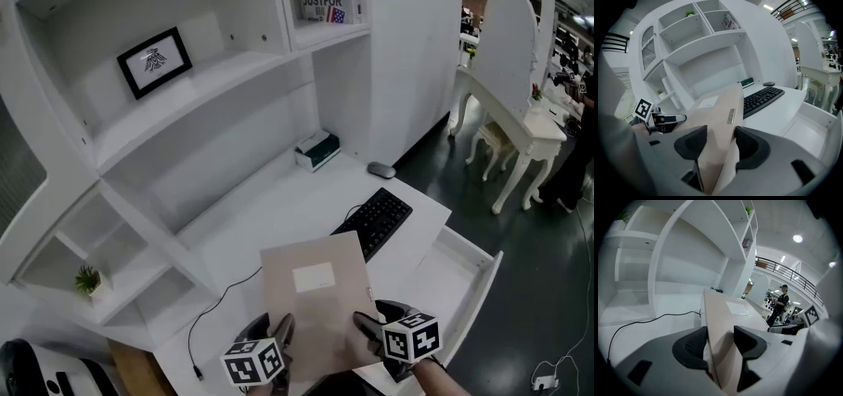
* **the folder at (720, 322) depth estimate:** 120 millimeters
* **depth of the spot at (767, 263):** 3052 millimeters
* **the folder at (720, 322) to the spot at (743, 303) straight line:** 162 millimeters
